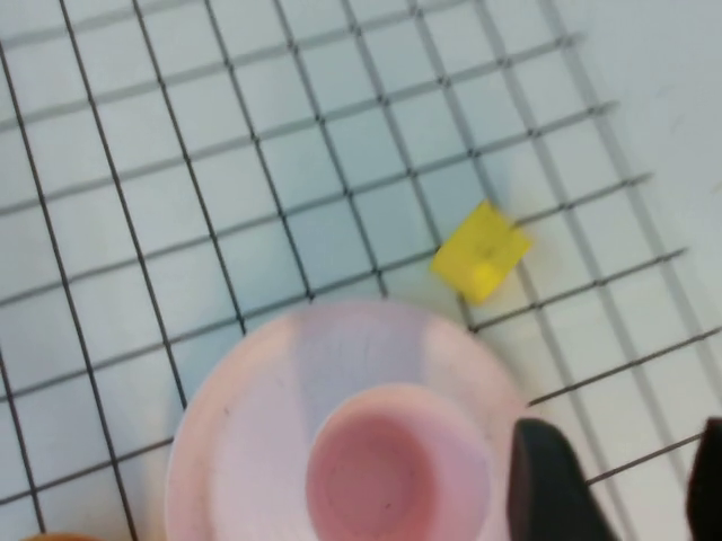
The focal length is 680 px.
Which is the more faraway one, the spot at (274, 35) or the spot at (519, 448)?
the spot at (274, 35)

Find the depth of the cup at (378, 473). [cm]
36cm

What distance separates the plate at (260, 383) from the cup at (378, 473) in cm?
8cm

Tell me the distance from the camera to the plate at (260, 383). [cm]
36cm

